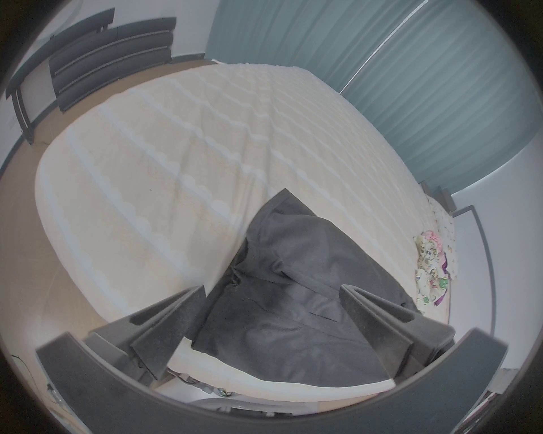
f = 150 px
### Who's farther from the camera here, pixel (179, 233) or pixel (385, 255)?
Pixel (385, 255) sits farther back.

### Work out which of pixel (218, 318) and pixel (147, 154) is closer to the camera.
Pixel (218, 318) is closest.

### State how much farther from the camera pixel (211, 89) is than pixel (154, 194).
That's about 11.6 cm.

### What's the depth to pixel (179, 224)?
14.8 cm.

